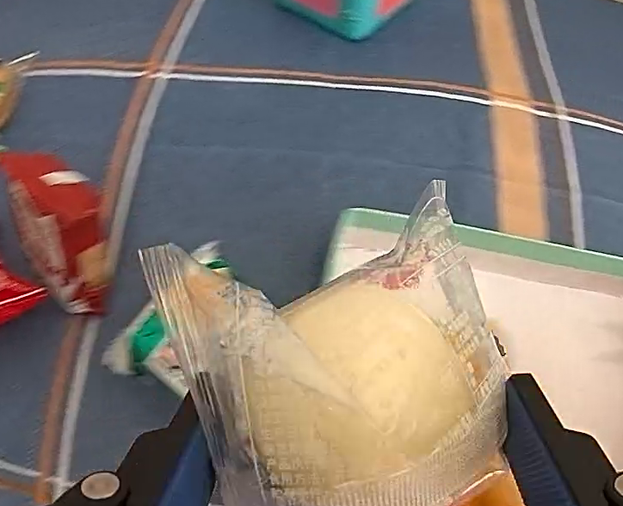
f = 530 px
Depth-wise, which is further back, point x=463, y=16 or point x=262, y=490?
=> Point x=463, y=16 is further away.
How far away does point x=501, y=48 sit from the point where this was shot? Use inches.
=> Depth: 12.4 inches.
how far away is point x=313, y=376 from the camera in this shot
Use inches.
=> Close to 3.4 inches.
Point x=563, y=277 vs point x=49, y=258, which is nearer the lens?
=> Point x=49, y=258 is the nearer one.
